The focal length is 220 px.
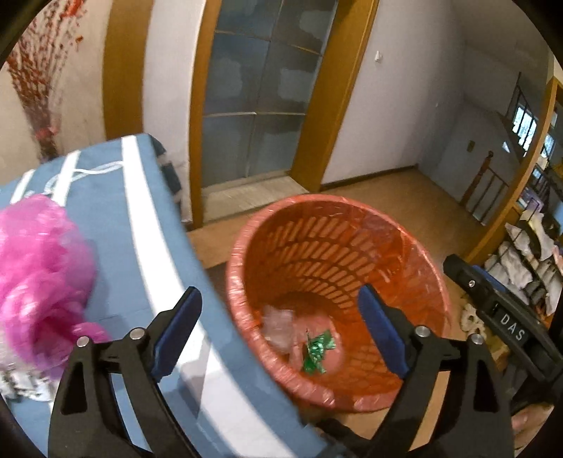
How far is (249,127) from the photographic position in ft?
4.27

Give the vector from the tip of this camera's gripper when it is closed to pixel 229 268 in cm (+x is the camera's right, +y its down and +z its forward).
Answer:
(-4.6, 0.1, 6.0)

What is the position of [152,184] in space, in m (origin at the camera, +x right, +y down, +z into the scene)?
(-0.166, -0.058, 0.243)

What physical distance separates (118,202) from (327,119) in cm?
144.9

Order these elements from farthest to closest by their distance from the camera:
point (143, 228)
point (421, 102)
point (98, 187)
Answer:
point (421, 102) → point (98, 187) → point (143, 228)

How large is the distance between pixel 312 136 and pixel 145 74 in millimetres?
1234

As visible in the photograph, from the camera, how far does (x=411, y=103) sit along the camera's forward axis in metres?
1.75

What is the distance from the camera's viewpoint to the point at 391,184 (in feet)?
7.67

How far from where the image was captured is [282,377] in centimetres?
12.8

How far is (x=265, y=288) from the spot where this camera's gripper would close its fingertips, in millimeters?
231

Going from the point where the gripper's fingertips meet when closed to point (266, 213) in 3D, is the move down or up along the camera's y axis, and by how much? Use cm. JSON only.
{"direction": "up", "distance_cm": 5.3}

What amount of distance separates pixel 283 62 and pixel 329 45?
1.256 ft

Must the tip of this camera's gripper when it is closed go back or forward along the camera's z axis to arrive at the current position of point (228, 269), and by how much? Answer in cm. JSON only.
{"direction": "forward", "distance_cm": 6.0}

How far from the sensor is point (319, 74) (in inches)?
49.03

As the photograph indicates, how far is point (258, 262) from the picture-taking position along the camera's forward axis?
0.27 m

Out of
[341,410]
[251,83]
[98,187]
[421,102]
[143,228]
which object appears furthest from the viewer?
[421,102]

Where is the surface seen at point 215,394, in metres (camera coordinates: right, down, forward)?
(-0.042, 0.105, 0.104)

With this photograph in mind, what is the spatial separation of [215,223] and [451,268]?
49.48 inches

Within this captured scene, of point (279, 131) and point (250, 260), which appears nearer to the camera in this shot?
point (250, 260)

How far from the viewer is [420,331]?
0.212 ft

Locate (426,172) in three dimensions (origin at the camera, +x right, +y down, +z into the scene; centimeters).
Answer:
(283.4, -109.6, 344.0)

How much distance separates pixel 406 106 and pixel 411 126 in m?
0.45

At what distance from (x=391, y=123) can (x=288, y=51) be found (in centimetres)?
131.0

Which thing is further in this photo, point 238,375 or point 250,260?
point 250,260

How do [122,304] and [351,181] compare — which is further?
[351,181]

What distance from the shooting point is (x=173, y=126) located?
735mm

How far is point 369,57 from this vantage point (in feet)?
3.46
